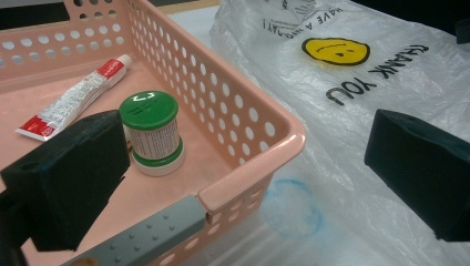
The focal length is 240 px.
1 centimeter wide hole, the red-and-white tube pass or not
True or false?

False

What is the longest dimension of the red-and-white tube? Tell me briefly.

around 13.2 centimeters

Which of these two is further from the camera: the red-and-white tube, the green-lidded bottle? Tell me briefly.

The red-and-white tube is the more distant one.

